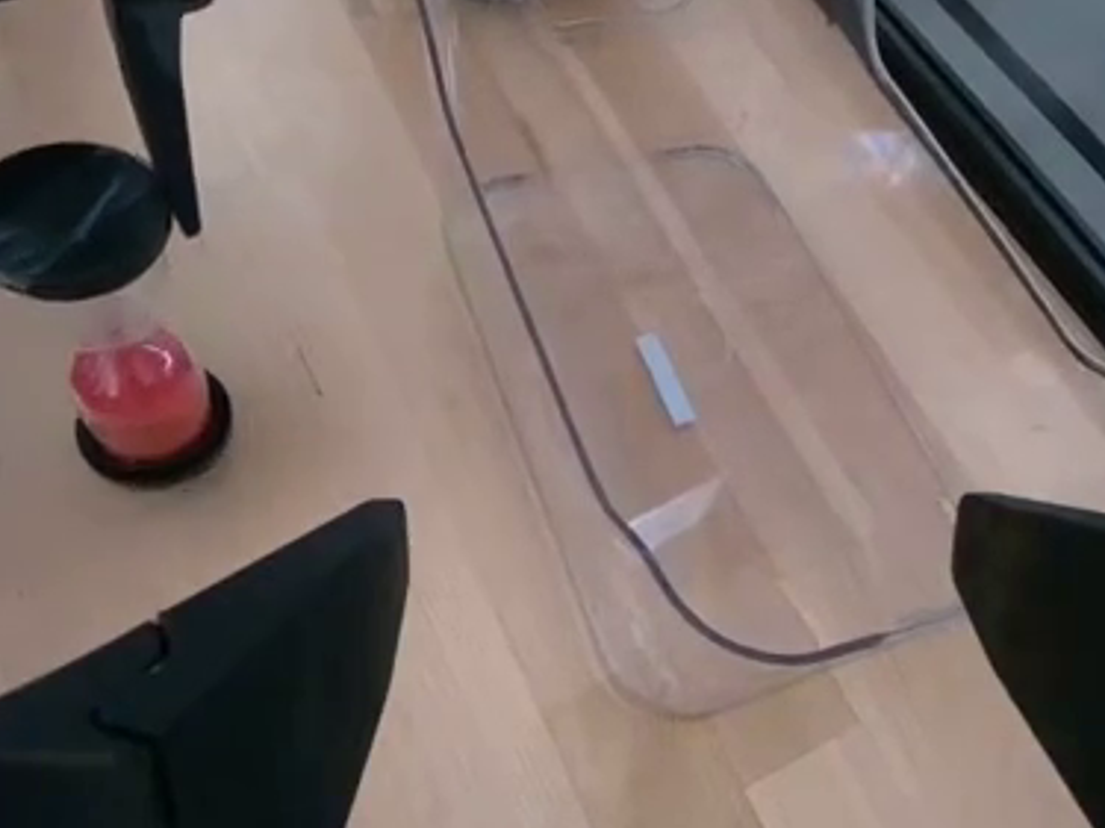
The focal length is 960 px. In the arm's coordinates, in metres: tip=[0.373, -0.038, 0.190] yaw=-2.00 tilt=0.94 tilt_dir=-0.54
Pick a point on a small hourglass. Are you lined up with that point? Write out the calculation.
Small hourglass: at (107, 322)
Spot straight below the gripper: (539, 825)
Gap right in the picture: about -0.136 m
Gap up in the picture: about 0.121 m
Picture right, in the arm's axes = (cos(yaw), sin(yaw)) = (cos(-2.00), sin(-2.00)) = (-0.416, -0.909)
Picture up, in the arm's axes = (-sin(yaw), cos(yaw)) = (0.909, -0.416)
Move = gap right * picture right + gap up * picture up = -0.136 * (-0.416, -0.909) + 0.121 * (0.909, -0.416) = (0.167, 0.073) m
New position = tip + move = (0.373, -0.038) + (0.167, 0.073) = (0.540, 0.035) m
Length of the move = sqrt(0.167^2 + 0.073^2) = 0.182 m
Lined up (within 0.02 m)? 0.182 >= 0.02, so no
